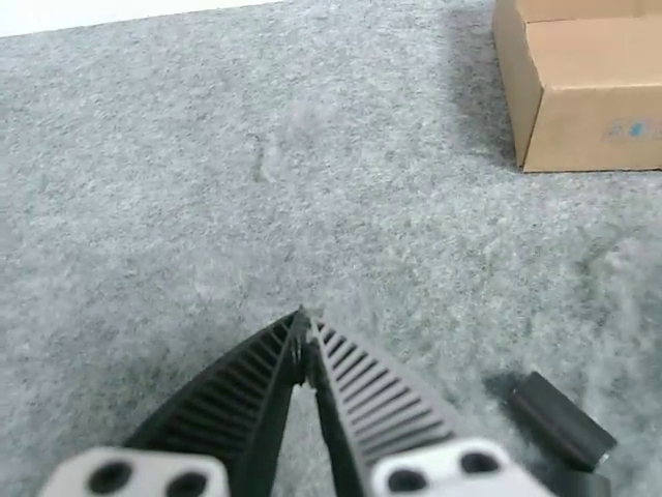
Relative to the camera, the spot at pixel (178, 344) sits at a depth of 0.212 m.
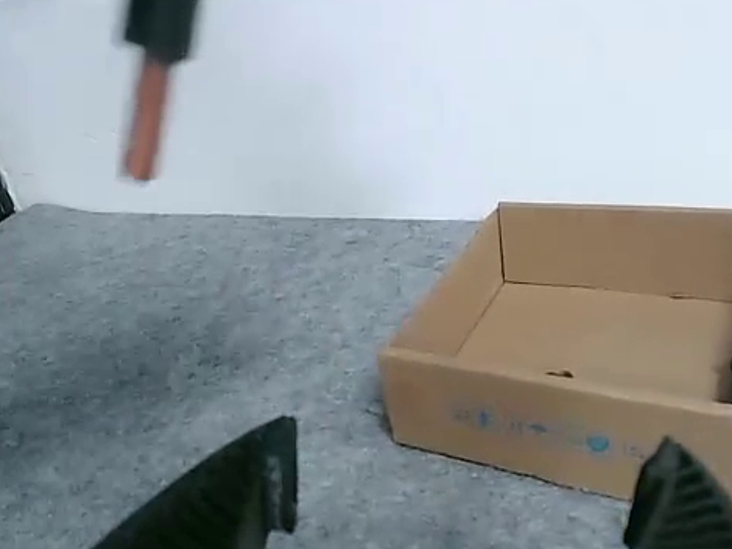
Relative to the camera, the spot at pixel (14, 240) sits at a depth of 0.646 m.
